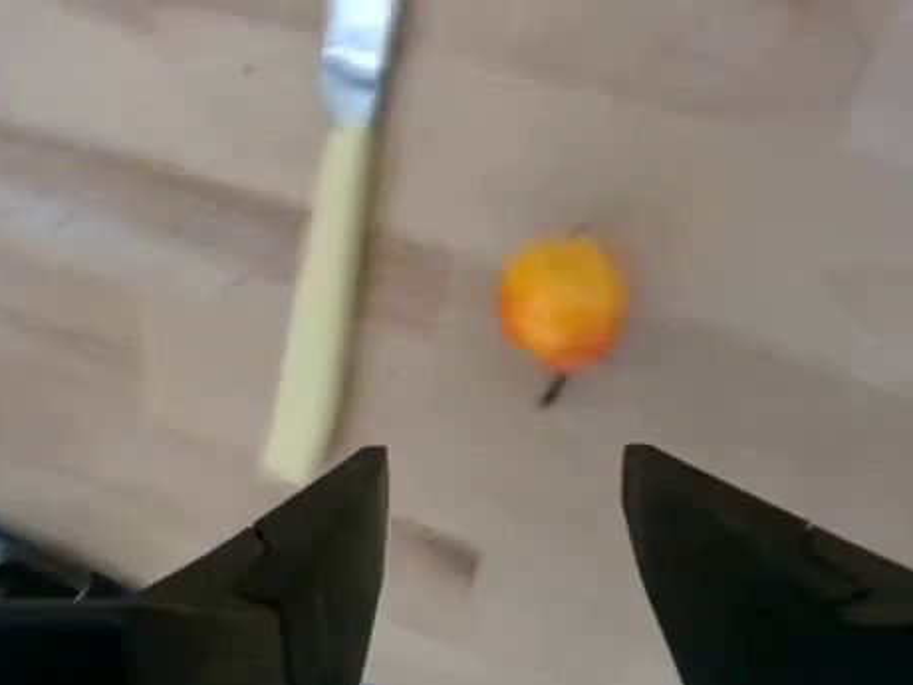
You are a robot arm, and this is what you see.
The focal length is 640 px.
- If the knife at pixel (356, 36) rolls and bumps the orange fruit at pixel (564, 294), does the orange fruit at pixel (564, 294) get pushed left or right as the camera sees it?
= right
- If the camera were pointing due north, would the orange fruit at pixel (564, 294) be east or west of the knife at pixel (356, 36)?
= east
